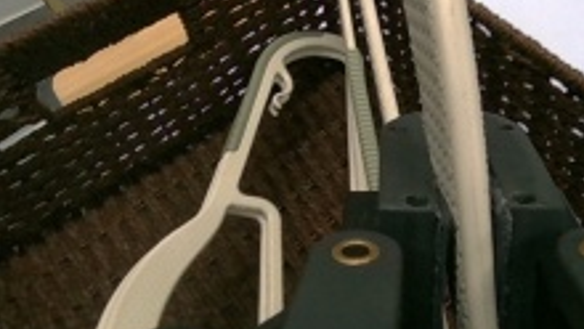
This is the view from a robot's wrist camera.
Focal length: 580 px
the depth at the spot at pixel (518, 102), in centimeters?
24.0 centimeters
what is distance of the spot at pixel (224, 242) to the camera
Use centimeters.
33.2 centimeters
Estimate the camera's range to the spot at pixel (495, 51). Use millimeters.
237 millimeters
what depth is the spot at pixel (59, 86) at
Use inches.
17.4 inches
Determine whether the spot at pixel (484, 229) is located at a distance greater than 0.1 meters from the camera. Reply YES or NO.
NO
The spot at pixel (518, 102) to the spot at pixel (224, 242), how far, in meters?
0.178 meters
